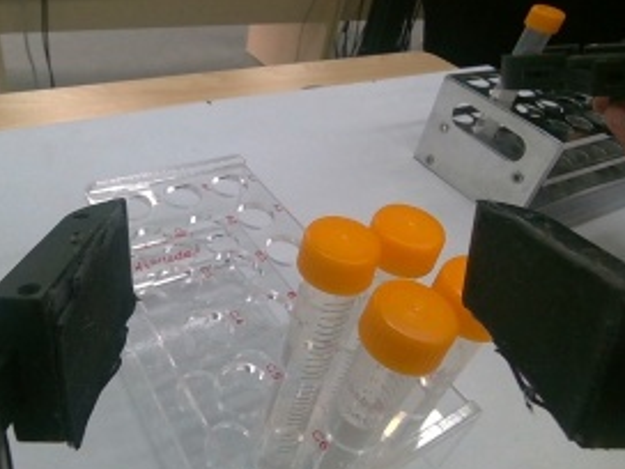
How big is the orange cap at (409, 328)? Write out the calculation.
Physical size ≈ 1.9 cm
Edge pixels: (369, 305), (446, 350)
Size in pixels = sqrt((446 - 369)^2 + (350 - 305)^2) = 89 px
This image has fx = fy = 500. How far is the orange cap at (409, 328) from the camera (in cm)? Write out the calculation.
Distance from the camera = focal length * physical size / size in pixels = 500 * 1.9 / 89 = 10.7 cm
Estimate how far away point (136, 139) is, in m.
0.386
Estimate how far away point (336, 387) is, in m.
0.159
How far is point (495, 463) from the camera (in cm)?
21.8
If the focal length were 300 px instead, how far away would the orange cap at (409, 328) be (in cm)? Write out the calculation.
Distance from the camera = focal length * physical size / size in pixels = 300 * 1.9 / 89 = 6.4 cm
